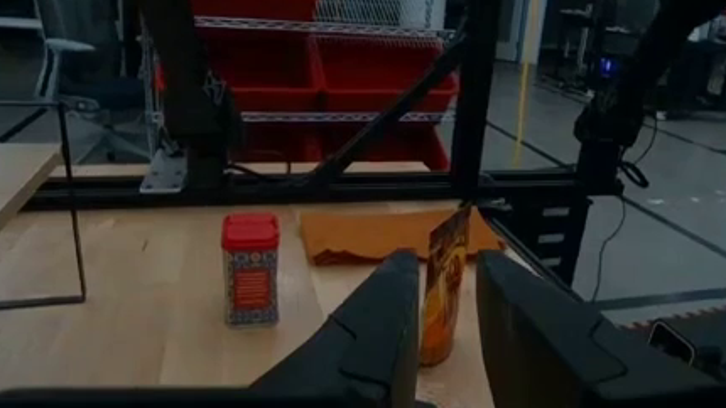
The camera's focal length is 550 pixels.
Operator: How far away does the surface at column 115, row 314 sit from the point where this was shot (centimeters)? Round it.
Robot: 48 cm.
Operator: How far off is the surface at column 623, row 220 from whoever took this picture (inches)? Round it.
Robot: 112 in.
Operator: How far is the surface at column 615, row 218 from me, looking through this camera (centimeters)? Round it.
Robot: 285 cm.
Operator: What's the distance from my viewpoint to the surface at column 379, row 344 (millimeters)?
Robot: 68 mm.
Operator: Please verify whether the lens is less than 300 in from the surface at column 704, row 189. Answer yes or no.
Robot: Yes.
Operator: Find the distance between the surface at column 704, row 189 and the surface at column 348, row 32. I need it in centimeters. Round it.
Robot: 264 cm.
